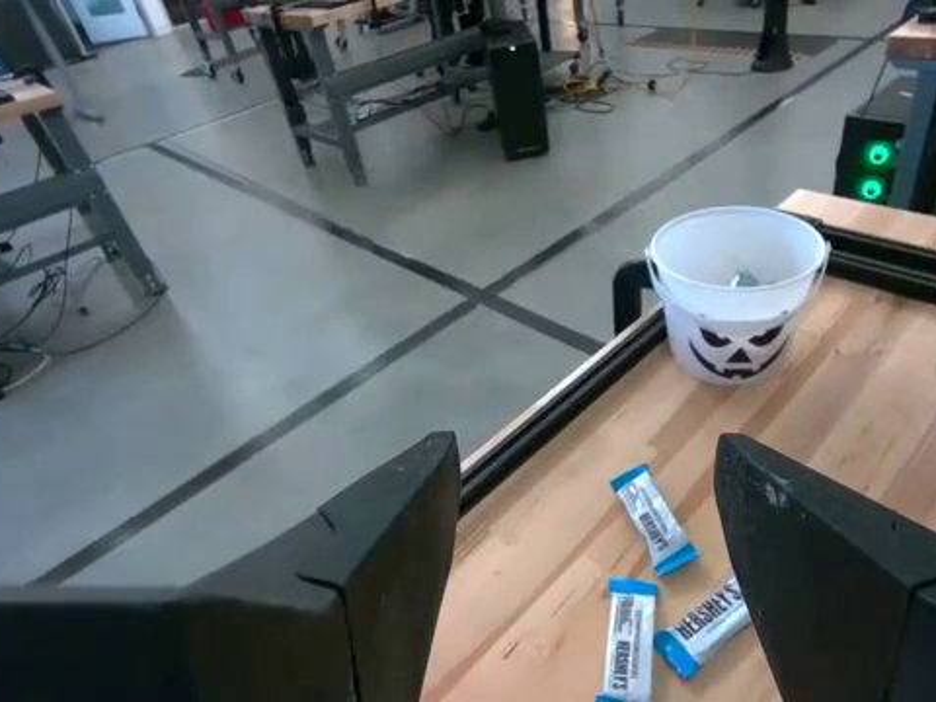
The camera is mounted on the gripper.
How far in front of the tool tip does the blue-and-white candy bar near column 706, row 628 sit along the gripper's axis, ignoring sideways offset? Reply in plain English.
Moving straight along its axis, the tool tip reaches the level of the blue-and-white candy bar near column 706, row 628 after 22.0 cm.
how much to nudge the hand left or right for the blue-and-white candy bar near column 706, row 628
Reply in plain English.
Lining my fingers up with the blue-and-white candy bar near column 706, row 628 takes a sideways move of 9.7 cm to the right.
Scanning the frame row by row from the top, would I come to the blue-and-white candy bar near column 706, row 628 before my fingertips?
No.
